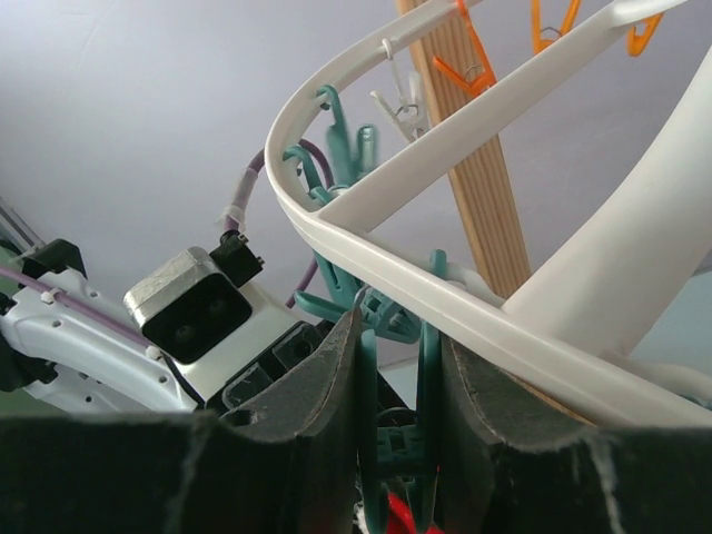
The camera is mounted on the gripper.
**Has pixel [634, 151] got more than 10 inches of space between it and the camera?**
yep

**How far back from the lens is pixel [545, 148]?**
63.5 centimeters or so.

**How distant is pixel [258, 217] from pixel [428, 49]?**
Approximately 44.5 centimeters.

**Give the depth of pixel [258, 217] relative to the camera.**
Somewhere near 71.7 centimeters.

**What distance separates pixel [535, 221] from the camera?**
That's 69.3 centimeters.

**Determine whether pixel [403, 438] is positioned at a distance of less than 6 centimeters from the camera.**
nope

